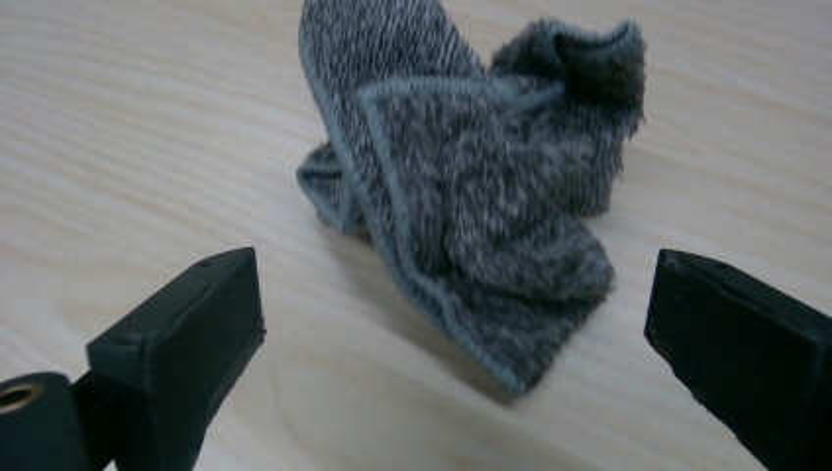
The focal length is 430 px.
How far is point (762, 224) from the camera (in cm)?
18.4
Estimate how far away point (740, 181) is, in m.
0.195
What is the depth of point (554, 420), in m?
0.147
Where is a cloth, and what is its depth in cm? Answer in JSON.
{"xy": [481, 185], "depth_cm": 14.5}
